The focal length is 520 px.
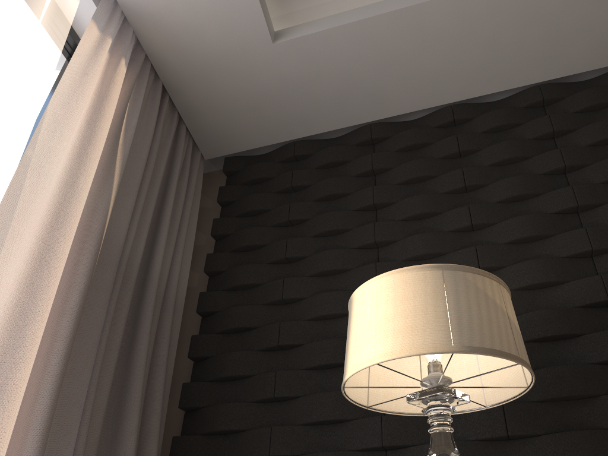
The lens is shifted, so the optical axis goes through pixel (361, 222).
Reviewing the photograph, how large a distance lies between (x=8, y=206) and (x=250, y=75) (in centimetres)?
120

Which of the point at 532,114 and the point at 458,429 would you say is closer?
the point at 458,429

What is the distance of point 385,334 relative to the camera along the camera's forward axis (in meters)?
1.16

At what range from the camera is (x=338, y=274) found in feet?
7.08

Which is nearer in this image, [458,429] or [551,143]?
[458,429]

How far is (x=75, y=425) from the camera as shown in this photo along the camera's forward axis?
4.85 ft

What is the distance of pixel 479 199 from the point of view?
217 centimetres

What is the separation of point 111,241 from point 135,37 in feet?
3.09

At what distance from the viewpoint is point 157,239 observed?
2138mm

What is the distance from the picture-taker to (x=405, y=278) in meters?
1.22

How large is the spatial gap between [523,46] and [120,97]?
166 centimetres

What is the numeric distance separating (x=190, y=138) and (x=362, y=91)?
3.03 ft

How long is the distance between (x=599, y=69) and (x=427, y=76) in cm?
82

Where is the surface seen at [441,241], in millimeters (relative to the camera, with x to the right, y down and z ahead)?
(318, 74, 2075)

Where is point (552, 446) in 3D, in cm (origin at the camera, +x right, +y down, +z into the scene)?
(57, 67, 156)

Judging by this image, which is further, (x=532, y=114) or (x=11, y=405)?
(x=532, y=114)

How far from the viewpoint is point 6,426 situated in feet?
4.08

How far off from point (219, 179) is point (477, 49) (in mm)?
1464

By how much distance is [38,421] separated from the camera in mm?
1311

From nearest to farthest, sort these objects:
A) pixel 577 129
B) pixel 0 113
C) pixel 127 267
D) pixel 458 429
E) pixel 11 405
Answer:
pixel 11 405
pixel 0 113
pixel 458 429
pixel 127 267
pixel 577 129

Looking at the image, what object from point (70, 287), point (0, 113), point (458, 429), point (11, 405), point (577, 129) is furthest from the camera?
point (577, 129)

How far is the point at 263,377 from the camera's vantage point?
6.43 ft

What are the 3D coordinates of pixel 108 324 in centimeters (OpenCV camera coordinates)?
(-83, 34, 172)
